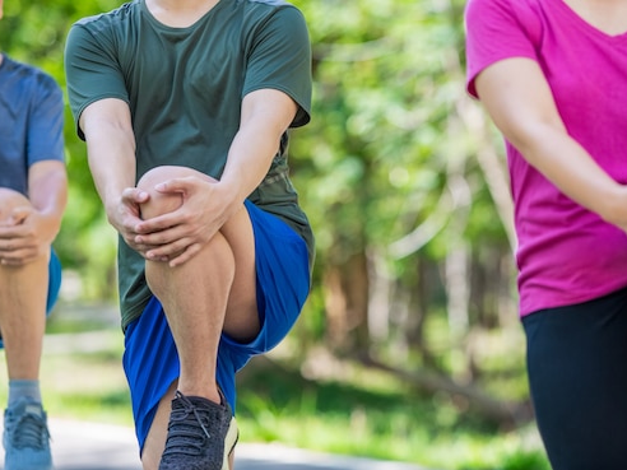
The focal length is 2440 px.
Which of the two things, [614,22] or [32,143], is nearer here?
[614,22]

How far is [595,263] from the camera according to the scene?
496 centimetres

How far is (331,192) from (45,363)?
66.6 feet

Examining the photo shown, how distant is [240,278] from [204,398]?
342 millimetres

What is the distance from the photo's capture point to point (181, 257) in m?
5.35

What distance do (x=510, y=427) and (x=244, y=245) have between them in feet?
90.1

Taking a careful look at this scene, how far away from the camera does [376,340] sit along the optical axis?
4512 centimetres

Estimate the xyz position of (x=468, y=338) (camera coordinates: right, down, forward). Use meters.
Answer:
(2.55, 1.70, 40.15)

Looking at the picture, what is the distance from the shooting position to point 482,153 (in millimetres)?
24388

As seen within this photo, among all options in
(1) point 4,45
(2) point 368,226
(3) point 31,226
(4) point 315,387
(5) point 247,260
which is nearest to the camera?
(5) point 247,260

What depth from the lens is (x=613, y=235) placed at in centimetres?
496

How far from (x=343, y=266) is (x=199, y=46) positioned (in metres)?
35.0

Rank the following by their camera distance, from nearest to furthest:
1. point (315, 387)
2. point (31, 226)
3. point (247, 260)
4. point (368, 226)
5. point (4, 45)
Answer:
point (247, 260) → point (31, 226) → point (4, 45) → point (368, 226) → point (315, 387)

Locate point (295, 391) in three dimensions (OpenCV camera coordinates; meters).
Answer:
(-0.28, 2.35, 36.50)

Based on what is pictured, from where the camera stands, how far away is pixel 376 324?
1892 inches

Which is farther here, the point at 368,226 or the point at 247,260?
the point at 368,226

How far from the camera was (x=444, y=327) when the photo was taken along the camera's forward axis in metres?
58.4

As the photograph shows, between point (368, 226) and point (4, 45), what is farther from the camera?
point (368, 226)

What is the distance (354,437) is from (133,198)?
13.7m

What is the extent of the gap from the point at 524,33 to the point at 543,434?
846mm

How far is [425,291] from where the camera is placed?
45.9m

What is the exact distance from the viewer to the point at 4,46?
26.8 metres

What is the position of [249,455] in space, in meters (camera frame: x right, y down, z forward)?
(-0.45, 1.55, 17.09)
